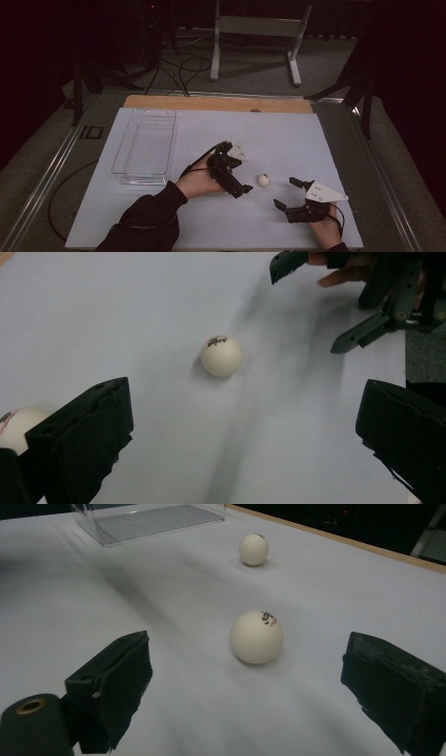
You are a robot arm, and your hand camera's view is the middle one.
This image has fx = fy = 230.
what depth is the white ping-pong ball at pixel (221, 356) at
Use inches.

Looks like 8 in.

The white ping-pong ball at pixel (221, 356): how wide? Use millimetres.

Probably around 39 mm.

